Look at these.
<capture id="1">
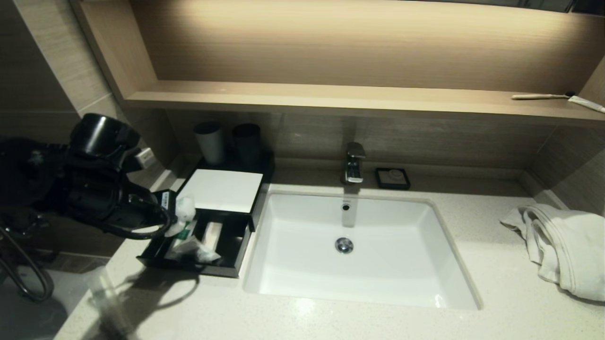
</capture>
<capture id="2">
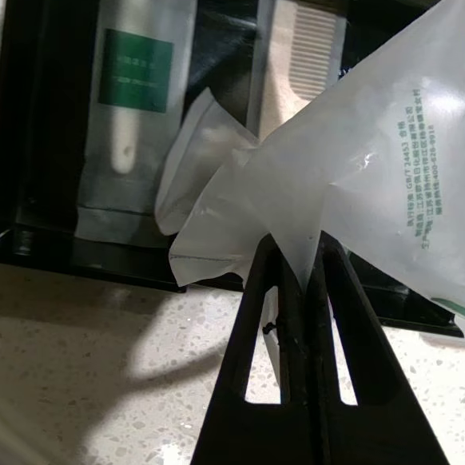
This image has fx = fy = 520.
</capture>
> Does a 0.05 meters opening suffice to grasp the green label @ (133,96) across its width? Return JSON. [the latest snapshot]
{"result": true}
